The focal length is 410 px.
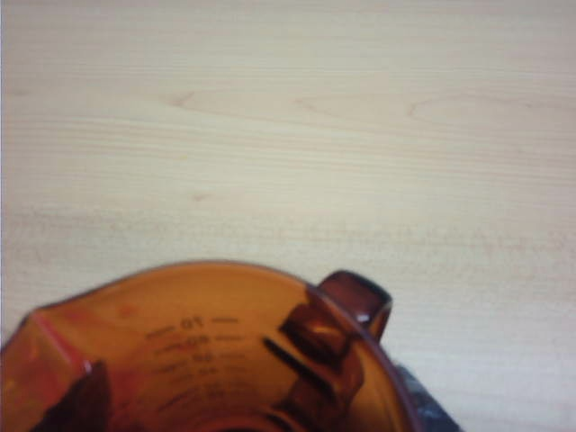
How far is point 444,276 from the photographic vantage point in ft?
0.474

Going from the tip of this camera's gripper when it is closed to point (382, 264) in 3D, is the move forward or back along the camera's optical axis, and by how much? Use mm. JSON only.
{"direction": "forward", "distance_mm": 52}

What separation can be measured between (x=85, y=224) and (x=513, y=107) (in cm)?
22.2

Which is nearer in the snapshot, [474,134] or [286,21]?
[474,134]

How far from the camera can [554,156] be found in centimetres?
19.5

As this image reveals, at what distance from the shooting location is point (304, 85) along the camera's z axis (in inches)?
9.54

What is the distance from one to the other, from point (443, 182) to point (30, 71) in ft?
0.823

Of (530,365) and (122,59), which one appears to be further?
(122,59)

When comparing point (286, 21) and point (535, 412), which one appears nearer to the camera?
point (535, 412)

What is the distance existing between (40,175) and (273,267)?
11.6 centimetres

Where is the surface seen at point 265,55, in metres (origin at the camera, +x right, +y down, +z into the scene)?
(-0.019, -0.105, 0.271)

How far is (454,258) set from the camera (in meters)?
0.150

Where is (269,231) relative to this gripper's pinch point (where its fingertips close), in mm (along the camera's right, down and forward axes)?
(0, -31, 63)

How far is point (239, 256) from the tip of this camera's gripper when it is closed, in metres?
0.060

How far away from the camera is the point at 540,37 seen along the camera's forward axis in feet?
0.970

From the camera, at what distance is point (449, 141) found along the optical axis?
0.203m

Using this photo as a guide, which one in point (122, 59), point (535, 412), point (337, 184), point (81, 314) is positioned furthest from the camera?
point (122, 59)

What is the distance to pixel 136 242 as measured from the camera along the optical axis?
0.508ft

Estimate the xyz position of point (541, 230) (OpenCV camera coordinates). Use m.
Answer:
(0.097, 0.006, 0.161)

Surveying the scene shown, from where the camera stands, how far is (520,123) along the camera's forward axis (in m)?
0.215

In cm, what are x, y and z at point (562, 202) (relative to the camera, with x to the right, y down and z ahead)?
(11.3, -0.5, 17.3)

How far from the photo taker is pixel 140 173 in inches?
7.23

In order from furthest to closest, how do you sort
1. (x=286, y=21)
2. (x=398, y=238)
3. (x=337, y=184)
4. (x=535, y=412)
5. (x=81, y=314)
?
(x=286, y=21) > (x=337, y=184) > (x=398, y=238) > (x=535, y=412) > (x=81, y=314)

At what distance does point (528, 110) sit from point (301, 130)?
0.413 ft

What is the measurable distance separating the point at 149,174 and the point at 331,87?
0.118 m

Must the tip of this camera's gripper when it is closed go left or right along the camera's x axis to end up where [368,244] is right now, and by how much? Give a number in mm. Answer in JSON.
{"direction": "right", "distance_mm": 37}

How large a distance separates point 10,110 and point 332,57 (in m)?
0.191
